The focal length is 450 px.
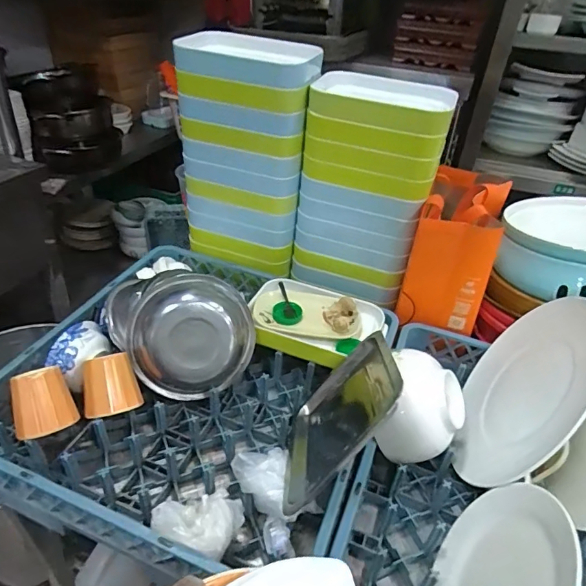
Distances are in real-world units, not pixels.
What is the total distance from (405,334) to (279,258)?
0.281 metres

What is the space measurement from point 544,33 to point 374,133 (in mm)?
1058

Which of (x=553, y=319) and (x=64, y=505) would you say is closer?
(x=64, y=505)

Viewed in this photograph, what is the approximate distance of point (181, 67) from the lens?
716 mm

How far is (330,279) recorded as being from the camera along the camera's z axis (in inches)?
34.22

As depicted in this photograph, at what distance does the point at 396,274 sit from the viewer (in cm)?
80.8

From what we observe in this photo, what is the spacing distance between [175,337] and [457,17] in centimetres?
133.9

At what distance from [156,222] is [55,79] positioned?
673mm

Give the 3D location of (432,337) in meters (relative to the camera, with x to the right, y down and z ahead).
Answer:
(0.238, 0.077, 0.774)

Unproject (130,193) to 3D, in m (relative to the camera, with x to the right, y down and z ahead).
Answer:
(-0.809, -0.494, 2.252)

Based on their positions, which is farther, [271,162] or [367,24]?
[367,24]

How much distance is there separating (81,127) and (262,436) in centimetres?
130.6

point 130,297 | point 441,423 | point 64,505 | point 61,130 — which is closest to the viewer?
point 64,505

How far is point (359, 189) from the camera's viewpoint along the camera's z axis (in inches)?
29.65

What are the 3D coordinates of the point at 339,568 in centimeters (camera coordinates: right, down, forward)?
(3.5, 20.7, 34.1)

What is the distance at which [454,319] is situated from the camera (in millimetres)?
780

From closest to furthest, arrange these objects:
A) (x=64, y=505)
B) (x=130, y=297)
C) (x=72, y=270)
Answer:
(x=64, y=505) → (x=130, y=297) → (x=72, y=270)

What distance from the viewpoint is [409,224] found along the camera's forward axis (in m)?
0.749

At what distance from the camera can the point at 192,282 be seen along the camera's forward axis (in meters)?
0.673

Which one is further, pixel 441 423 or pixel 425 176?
pixel 425 176

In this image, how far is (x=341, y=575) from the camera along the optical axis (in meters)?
0.337

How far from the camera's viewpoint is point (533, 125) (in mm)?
1574

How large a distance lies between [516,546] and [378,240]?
0.486m
